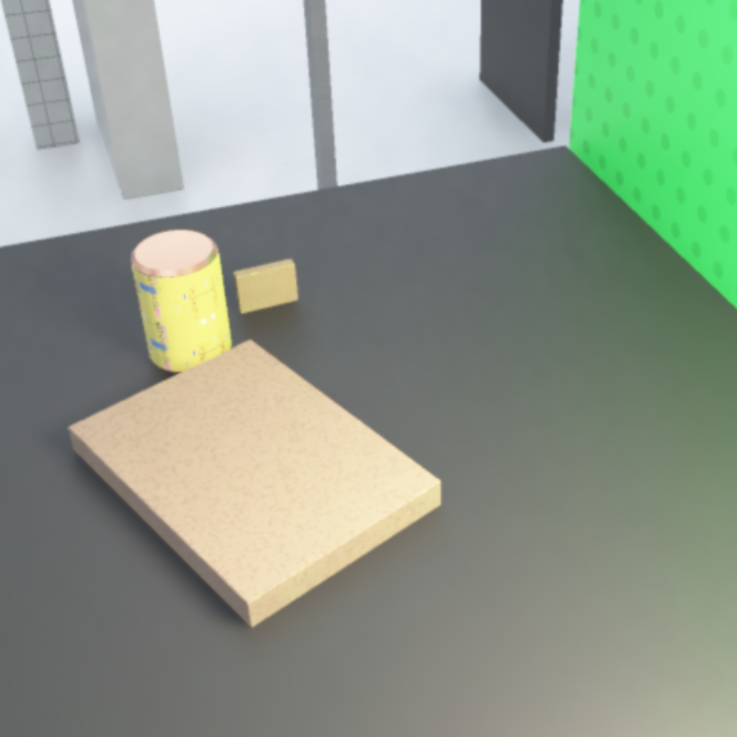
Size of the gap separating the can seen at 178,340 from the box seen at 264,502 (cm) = 1.5
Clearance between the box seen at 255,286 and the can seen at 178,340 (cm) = 3.5
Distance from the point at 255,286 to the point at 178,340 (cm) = 11.8
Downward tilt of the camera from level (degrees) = 37
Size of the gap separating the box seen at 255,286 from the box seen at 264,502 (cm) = 8.0
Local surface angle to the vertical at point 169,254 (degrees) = 90
